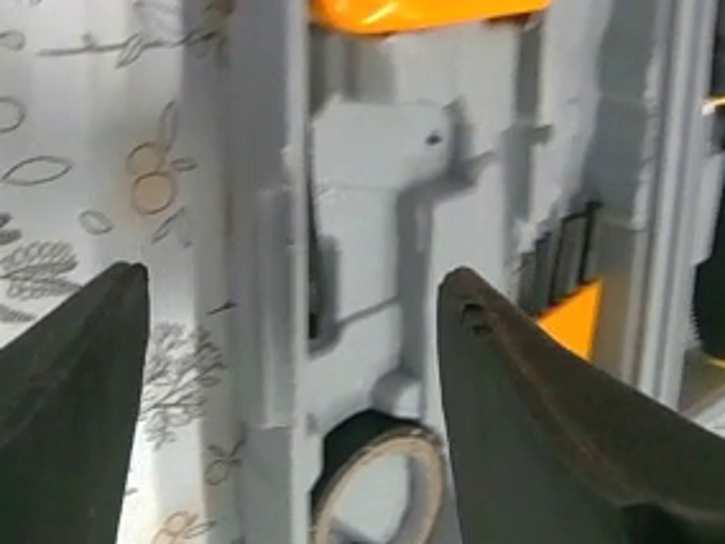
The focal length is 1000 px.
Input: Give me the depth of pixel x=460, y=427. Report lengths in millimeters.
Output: The depth is 128 mm.
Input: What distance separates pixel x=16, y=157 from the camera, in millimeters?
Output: About 154 mm.
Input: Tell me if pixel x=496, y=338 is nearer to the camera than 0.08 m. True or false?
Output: False.
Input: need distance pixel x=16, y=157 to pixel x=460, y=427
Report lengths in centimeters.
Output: Roughly 8.1 cm in a straight line.
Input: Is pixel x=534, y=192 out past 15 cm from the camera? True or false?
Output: True.
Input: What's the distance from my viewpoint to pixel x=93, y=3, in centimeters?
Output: Its depth is about 15.4 cm.
